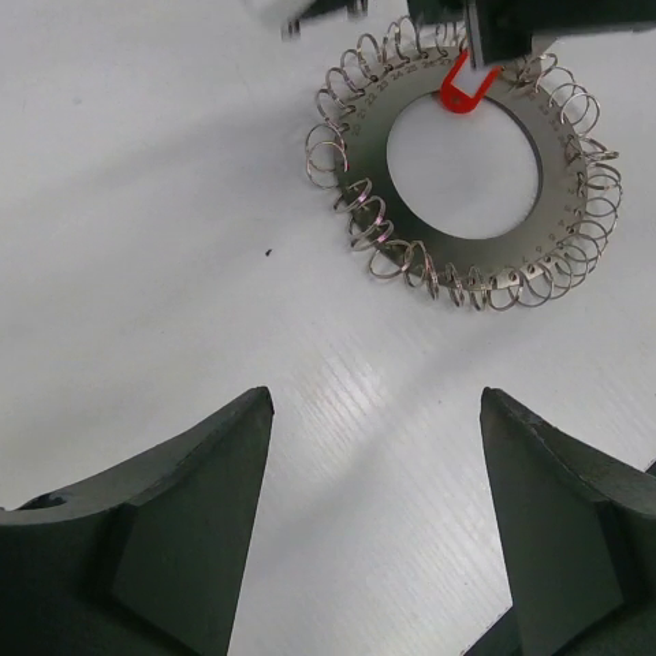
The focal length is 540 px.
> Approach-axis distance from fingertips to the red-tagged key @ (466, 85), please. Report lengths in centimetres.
19.9cm
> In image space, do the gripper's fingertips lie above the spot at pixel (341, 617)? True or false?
true
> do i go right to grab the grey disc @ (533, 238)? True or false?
true
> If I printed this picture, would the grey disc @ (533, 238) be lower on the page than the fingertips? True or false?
false
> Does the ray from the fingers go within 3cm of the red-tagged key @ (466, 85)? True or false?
false
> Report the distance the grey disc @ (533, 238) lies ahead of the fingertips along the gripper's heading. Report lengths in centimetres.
13.4cm
